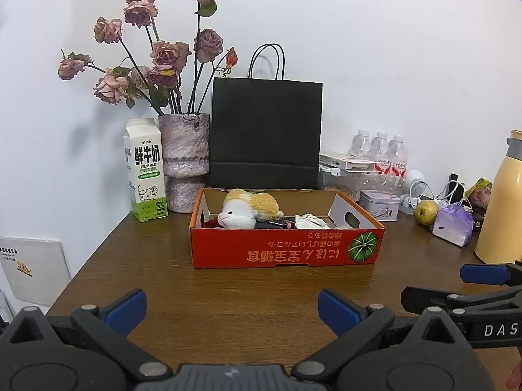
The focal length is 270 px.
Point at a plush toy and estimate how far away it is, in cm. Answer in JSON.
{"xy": [266, 206], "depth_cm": 48.5}
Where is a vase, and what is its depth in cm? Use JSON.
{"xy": [184, 133], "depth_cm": 56.5}
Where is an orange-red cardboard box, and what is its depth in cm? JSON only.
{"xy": [352, 239], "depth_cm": 41.1}
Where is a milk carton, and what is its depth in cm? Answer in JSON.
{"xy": [143, 143], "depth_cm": 53.8}
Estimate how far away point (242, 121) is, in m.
0.574
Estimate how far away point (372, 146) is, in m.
0.680
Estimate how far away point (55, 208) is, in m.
0.769
